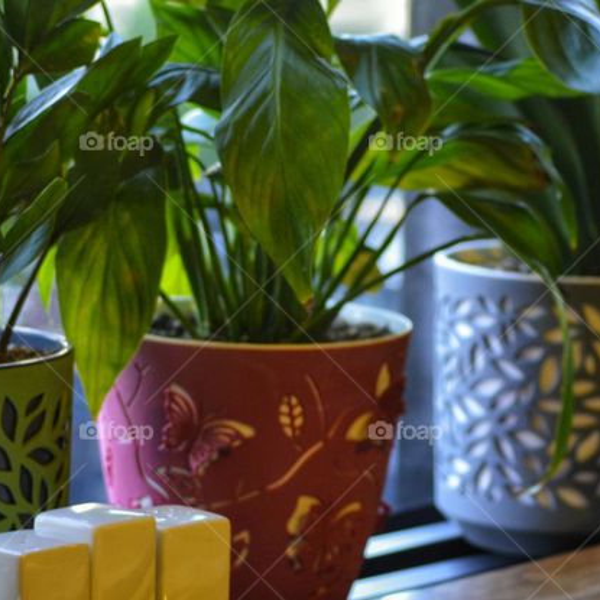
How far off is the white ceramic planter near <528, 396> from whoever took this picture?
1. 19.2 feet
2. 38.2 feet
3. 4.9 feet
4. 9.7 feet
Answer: 3.
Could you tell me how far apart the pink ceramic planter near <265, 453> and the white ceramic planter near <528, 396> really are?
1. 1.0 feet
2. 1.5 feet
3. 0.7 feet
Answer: 3.
